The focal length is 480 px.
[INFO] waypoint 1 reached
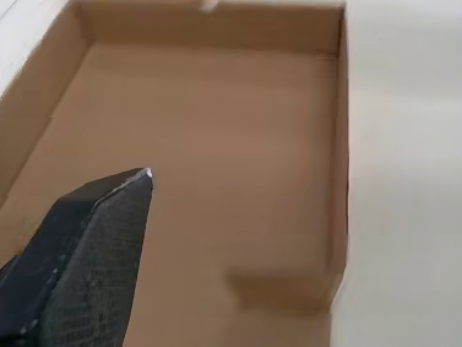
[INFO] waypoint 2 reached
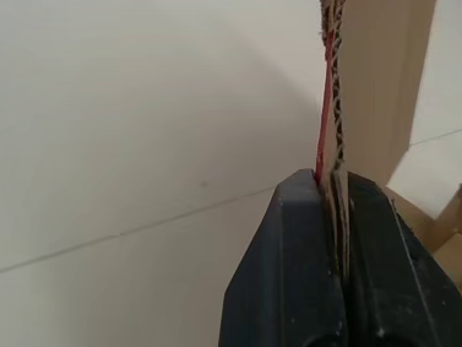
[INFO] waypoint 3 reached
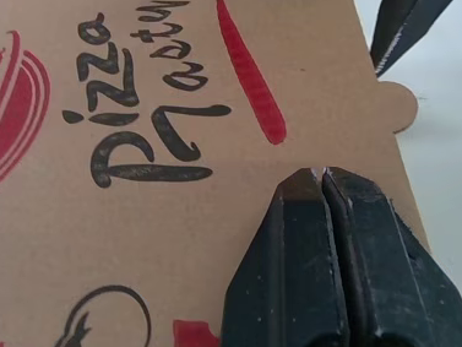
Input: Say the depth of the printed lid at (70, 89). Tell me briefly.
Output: Looks like 143 millimetres.
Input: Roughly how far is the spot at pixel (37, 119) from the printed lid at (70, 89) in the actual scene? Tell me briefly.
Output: 13 millimetres or so.
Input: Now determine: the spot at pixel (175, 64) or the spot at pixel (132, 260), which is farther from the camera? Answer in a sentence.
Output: The spot at pixel (175, 64) is deeper.
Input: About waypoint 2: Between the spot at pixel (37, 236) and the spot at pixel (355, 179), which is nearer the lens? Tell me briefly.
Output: The spot at pixel (355, 179), I think.
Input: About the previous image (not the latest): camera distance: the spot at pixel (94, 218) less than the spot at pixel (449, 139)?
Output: yep
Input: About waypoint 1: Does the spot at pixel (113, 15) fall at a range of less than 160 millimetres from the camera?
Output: nope
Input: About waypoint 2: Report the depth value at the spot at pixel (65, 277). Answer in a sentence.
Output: The camera is 226 millimetres from the spot at pixel (65, 277).
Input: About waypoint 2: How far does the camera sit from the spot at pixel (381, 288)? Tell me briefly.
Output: 61 millimetres from the camera.
